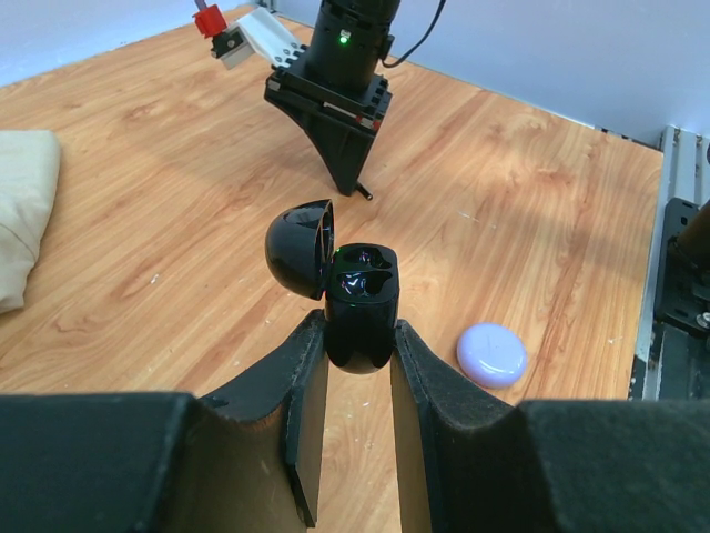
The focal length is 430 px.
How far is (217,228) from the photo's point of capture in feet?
1.26

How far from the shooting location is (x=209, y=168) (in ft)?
1.44

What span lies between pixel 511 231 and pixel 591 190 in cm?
14.3

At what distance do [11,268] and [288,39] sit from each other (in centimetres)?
27.4

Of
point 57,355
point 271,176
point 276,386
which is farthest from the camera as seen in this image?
point 271,176

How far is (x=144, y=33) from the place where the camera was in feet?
2.12

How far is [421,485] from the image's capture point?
0.07 meters

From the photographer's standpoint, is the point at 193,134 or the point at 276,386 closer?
the point at 276,386

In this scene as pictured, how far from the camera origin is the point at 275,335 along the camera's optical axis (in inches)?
12.48

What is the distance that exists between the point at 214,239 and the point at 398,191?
0.19 meters

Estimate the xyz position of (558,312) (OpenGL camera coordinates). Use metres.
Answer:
(0.165, -0.035, -0.363)

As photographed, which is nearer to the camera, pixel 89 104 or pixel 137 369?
pixel 137 369

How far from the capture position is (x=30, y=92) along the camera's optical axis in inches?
19.39

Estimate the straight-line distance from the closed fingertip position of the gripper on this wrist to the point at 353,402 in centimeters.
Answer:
15.7

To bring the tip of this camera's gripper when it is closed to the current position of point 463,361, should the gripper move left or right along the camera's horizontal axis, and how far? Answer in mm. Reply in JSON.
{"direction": "right", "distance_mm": 72}

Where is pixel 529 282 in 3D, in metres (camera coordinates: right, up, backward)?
(0.148, -0.011, -0.382)

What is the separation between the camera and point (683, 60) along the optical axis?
0.58 m

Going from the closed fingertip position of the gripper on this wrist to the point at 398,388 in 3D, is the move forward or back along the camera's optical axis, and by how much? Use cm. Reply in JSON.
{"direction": "back", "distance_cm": 3.9}

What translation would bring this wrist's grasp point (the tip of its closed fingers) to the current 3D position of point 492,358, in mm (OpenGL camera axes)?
(91, -42, -152)

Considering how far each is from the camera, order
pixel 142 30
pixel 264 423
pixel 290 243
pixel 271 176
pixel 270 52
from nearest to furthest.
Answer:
pixel 264 423 → pixel 290 243 → pixel 270 52 → pixel 271 176 → pixel 142 30

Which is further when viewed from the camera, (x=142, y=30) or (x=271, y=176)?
(x=142, y=30)

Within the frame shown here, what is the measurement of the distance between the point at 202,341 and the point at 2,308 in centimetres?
13.4

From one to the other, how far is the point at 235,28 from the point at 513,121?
38.6cm

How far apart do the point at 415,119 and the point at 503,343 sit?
1.139 ft

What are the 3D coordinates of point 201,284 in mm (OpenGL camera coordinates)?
(-126, -11, -339)

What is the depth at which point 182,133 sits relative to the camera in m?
0.47

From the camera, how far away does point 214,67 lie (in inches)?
23.08
